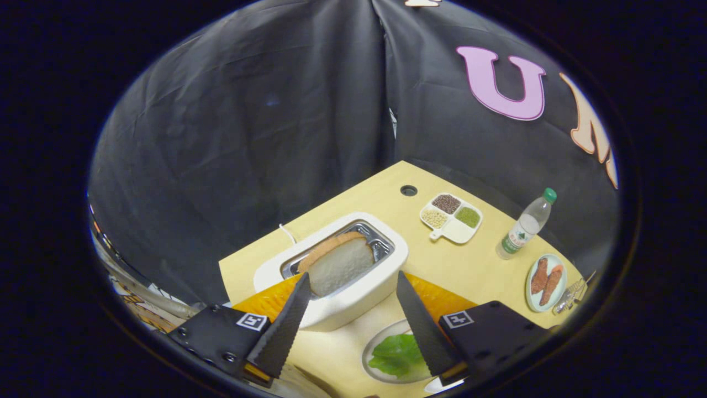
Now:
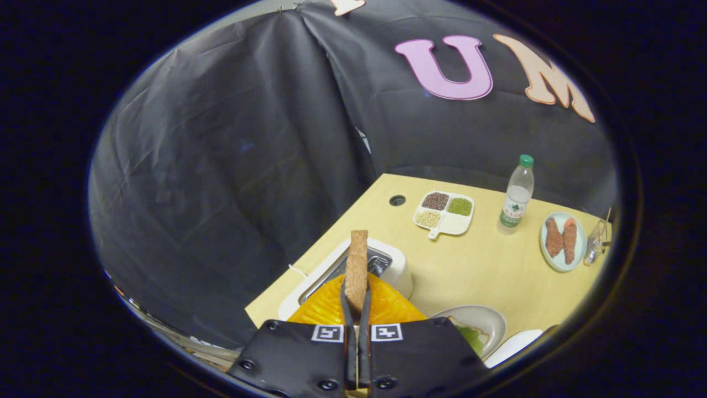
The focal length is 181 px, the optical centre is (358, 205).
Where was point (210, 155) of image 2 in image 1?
[236, 97]
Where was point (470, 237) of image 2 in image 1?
[468, 250]
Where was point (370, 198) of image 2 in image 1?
[382, 180]
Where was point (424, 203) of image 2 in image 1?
[435, 202]
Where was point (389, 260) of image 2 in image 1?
[391, 247]
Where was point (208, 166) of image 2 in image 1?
[231, 108]
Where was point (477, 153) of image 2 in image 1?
[502, 171]
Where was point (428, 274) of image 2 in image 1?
[416, 272]
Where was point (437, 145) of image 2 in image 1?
[468, 150]
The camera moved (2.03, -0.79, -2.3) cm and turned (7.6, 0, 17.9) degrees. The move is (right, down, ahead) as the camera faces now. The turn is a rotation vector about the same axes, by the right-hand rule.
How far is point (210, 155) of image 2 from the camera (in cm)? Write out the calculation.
Same point in image 1: (236, 97)
Lens distortion: too large to triangulate
Depth ≈ 42.9 cm
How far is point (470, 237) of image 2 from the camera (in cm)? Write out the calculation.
Same point in image 1: (468, 250)
Lens distortion: too large to triangulate
Depth ≈ 38.3 cm
